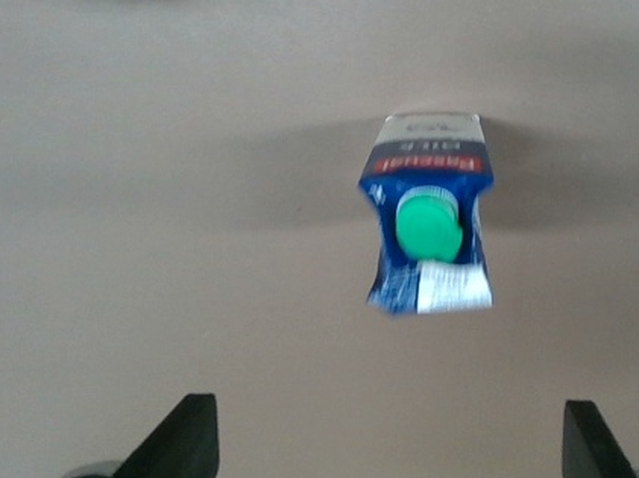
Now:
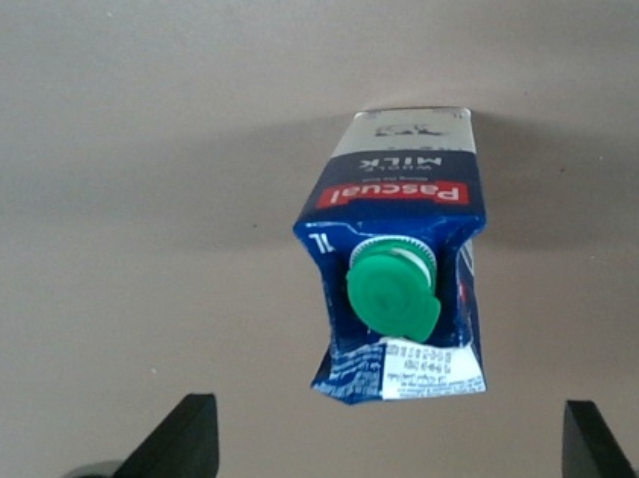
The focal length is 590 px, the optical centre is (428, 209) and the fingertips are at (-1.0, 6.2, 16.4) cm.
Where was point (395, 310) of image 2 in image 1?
[429, 240]
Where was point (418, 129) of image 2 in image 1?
[439, 126]
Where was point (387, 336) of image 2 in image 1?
[423, 259]
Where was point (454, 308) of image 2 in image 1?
[471, 239]
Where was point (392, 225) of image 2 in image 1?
[427, 183]
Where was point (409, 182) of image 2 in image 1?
[438, 156]
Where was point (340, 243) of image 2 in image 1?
[391, 195]
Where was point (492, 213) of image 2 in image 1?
[497, 187]
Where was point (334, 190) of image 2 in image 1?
[384, 161]
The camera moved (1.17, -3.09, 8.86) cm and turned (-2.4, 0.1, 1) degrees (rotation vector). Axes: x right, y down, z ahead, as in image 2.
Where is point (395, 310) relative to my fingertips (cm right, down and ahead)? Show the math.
In image 1: (429, 240)
Lens distortion: small
Corrected for the turn = (429, 240) rotated by (2.4, -0.1, -1) degrees = (428, 215)
Shift in y = 215 - 310 = -95 px
Pixels from centre = 215 - 209 = 6 px
Depth = (focal length × move down - pixels from centre × move ahead) / shift = (590 × (-3.09) - 6 × 8.86) / (-95) = (-1823.1 - 53.16) / (-95) = -1876.26 / (-95) = 19.8 cm
Right of the camera = (x - centre x) × depth / focal length = (395 - 428) × 19.8 / 590 = -1.1 cm
Down from the camera = (y - centre y) × depth / focal length = (310 - 209) × 19.8 / 590 = 3.4 cm
From the fingertips = (right, down, depth) - fingertips = (-1.1, 3.4, 19.8) - (-1.0, 6.2, 16.4) = (-0.1, -2.8, 3.4) cm
Between the fingers? no
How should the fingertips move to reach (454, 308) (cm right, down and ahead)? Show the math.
In image 1: (471, 239)
Lens distortion: small
Corrected for the turn = (471, 239) rotated by (2.4, -0.1, -1) degrees = (470, 214)
Shift in y = 214 - 308 = -94 px
Pixels from centre = 214 - 209 = 5 px
Depth = (focal length × move down - pixels from centre × move ahead) / shift = (590 × (-3.09) - 5 × 8.86) / (-94) = (-1823.1 - 44.3) / (-94) = -1867.4 / (-94) = 19.9 cm
Right of the camera = (x - centre x) × depth / focal length = (454 - 428) × 19.9 / 590 = 0.9 cm
Down from the camera = (y - centre y) × depth / focal length = (308 - 209) × 19.9 / 590 = 3.3 cm
From the fingertips = (right, down, depth) - fingertips = (0.9, 3.3, 19.9) - (-1.0, 6.2, 16.4) = (1.9, -2.9, 3.5) cm
Between the fingers? no
